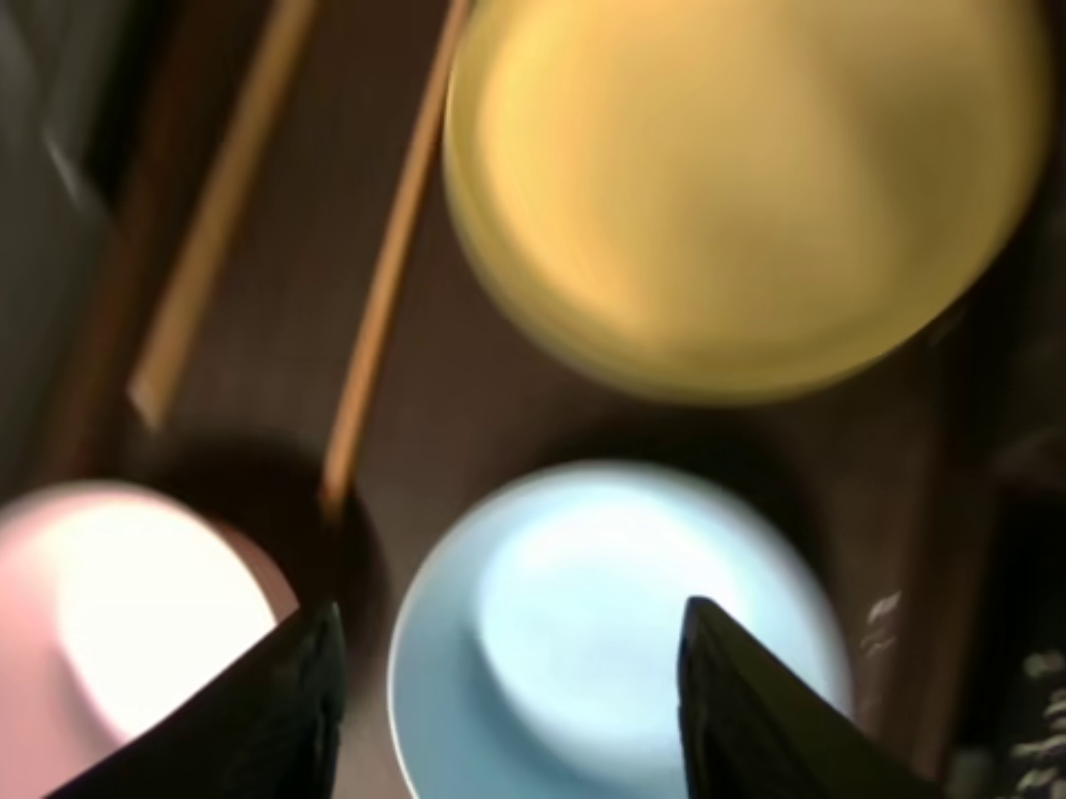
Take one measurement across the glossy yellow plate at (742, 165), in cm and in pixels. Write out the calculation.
True size: about 18.2 cm
Edges: (451, 201), (1024, 201)
Size in the image = 1024 - 451 = 573 px
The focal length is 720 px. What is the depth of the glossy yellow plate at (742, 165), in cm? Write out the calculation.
Distance = focal length * true size / size in the image = 720 * 18.2 / 573 = 22.9 cm
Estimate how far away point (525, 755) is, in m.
0.232
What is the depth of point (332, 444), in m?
0.257
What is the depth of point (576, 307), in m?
0.251
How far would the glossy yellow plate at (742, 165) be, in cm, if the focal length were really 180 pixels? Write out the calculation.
Distance = focal length * true size / size in the image = 180 * 18.2 / 573 = 5.7 cm
